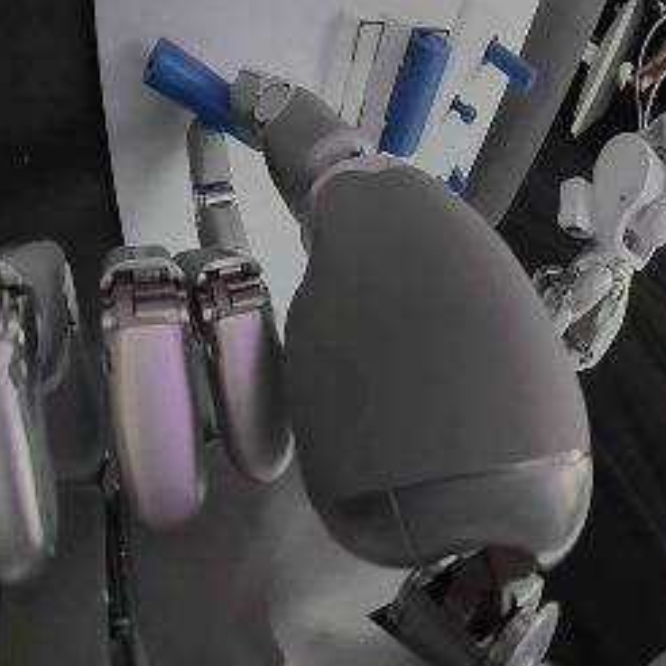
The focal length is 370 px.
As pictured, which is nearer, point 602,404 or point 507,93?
point 507,93

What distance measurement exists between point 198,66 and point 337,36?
0.08 meters

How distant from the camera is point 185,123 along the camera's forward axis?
0.13 metres

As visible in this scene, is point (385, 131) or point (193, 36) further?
point (385, 131)

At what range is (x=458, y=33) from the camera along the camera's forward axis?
221 millimetres

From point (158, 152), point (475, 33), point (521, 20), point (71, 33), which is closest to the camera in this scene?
point (71, 33)

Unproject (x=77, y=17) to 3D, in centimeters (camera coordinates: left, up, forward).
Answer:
(8.5, 7.8, 8.0)

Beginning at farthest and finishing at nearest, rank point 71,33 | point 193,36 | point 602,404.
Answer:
point 602,404 > point 193,36 > point 71,33

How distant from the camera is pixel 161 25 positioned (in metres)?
0.10

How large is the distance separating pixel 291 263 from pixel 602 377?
1232 millimetres

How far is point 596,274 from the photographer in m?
0.35

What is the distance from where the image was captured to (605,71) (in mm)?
1187

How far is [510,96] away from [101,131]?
44.6 cm

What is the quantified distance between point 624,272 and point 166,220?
442 millimetres

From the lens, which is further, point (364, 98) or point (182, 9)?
point (364, 98)

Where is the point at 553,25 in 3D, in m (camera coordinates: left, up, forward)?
(-0.300, 0.297, 0.354)

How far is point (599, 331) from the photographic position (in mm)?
366

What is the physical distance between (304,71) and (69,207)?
0.12 m

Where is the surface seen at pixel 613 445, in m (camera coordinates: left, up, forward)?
(-0.839, -0.323, 0.946)

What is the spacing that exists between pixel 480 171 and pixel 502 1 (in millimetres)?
251

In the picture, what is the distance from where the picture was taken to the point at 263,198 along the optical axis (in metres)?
0.20

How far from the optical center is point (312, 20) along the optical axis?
14.0 centimetres

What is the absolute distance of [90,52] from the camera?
9.1 cm
